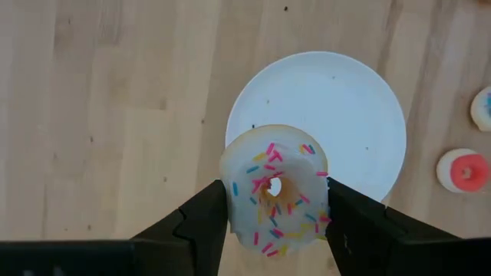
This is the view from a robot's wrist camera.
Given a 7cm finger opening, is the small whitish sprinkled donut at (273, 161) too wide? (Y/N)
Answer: N
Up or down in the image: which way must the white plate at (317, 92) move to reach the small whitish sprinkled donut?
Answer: Down
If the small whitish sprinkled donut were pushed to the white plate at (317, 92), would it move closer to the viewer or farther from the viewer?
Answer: Farther
